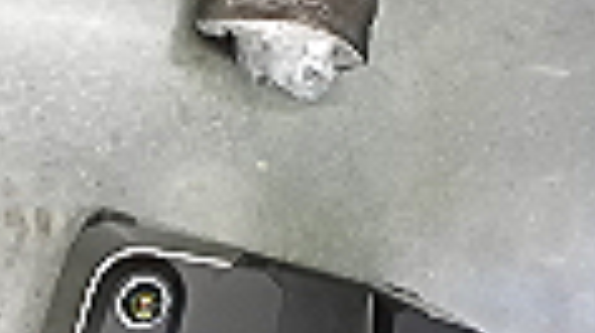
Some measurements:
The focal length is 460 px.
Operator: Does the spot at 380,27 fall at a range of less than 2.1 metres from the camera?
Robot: Yes
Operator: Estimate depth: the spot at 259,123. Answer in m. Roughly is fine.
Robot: 0.89 metres
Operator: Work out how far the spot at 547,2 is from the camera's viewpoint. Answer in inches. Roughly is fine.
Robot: 53 inches
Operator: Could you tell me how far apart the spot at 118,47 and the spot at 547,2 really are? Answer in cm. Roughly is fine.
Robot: 120 centimetres
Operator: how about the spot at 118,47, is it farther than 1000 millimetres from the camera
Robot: No
